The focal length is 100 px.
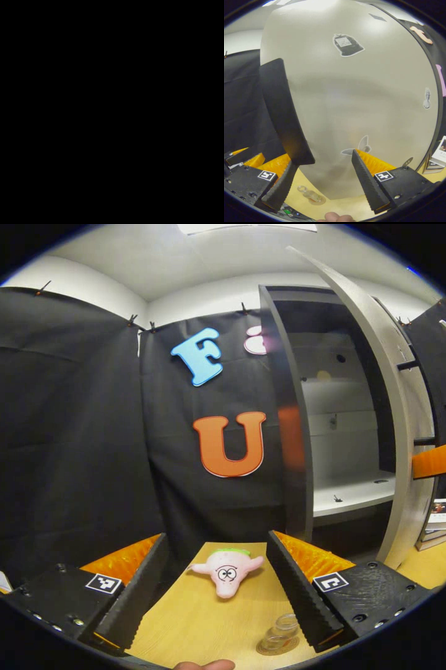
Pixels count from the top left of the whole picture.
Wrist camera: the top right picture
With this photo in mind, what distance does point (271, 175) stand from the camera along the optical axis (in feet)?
0.193

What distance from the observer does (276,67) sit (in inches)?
3.28

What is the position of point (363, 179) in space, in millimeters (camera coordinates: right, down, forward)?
(35, 88, 83)

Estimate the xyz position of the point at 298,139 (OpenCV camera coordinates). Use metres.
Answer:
(-0.040, 0.036, 0.102)

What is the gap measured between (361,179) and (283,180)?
0.090m

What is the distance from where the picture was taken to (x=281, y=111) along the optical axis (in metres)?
0.094

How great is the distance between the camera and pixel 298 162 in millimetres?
108

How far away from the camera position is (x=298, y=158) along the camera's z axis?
0.107 metres

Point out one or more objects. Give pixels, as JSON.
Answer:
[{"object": "cabinet door", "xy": [351, 92]}]

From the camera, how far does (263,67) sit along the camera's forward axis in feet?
0.260

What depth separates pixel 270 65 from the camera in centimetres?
8.1

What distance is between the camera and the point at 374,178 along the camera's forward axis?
0.222 feet
